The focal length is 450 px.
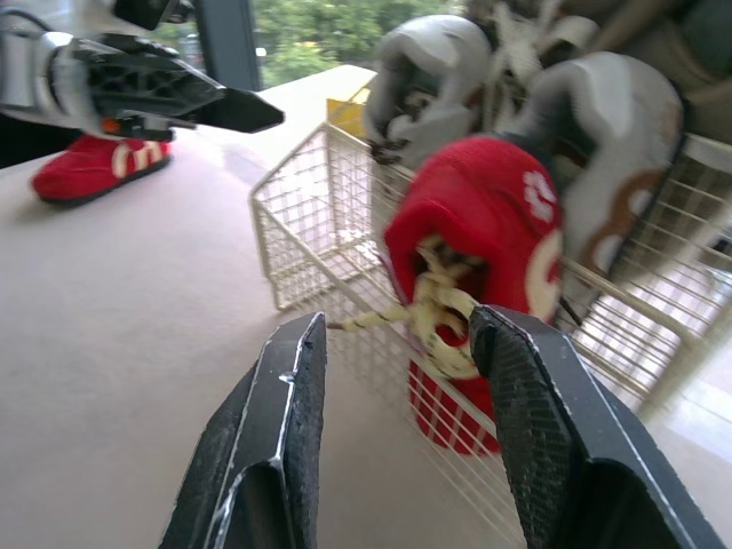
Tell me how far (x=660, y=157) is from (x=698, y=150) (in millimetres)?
39

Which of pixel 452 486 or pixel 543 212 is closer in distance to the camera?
pixel 543 212

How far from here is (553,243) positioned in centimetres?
16.3

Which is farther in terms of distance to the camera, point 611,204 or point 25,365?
point 25,365

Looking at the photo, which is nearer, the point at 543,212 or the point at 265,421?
the point at 265,421

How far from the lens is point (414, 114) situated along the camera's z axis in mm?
246

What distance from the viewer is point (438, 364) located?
176mm

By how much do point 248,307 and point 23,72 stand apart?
0.675 feet

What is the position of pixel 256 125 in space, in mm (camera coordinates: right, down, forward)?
(-66, -93, 273)

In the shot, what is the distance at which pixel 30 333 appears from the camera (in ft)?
1.146

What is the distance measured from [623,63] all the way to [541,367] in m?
0.155

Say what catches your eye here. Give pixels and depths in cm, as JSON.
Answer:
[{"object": "red shoe", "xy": [480, 252], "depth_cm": 14.8}]

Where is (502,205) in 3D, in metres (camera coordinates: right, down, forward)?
(0.047, -0.025, 0.151)

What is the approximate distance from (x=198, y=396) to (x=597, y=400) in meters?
0.287

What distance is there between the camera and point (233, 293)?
14.74 inches

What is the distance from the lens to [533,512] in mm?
70

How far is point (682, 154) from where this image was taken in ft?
0.653

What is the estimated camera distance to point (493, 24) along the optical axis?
0.240 m
